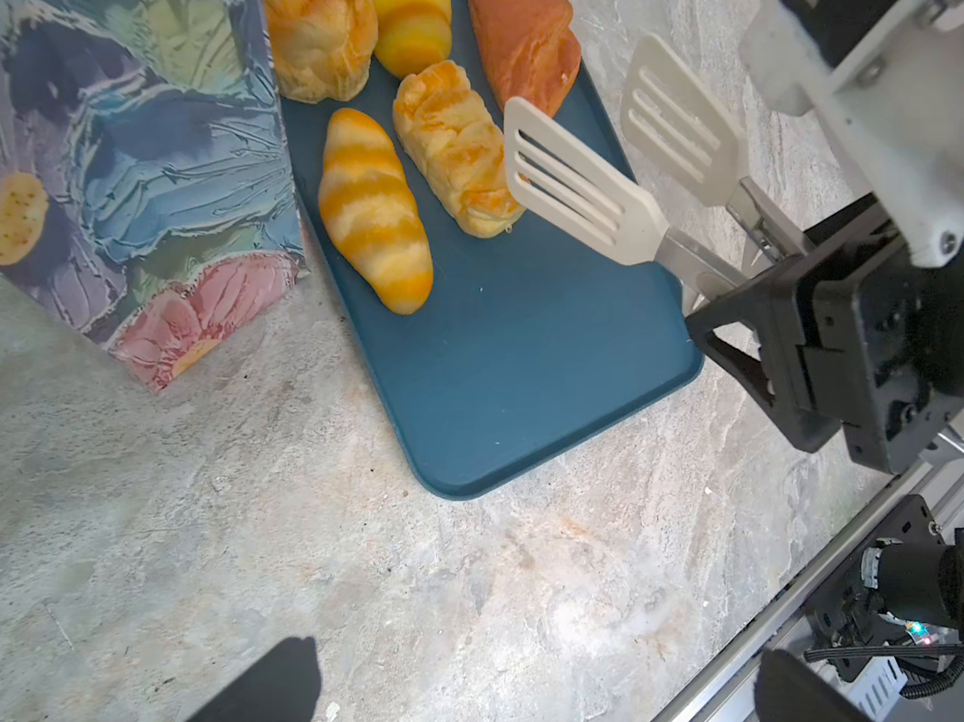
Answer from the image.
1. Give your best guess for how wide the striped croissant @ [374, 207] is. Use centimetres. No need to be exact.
About 6 cm.
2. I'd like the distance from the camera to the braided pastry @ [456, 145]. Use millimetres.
The depth is 322 mm.
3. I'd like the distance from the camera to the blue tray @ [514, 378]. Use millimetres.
That's 349 mm.
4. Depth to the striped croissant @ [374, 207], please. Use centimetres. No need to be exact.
The depth is 30 cm.
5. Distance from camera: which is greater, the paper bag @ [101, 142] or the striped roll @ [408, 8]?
The striped roll is more distant.
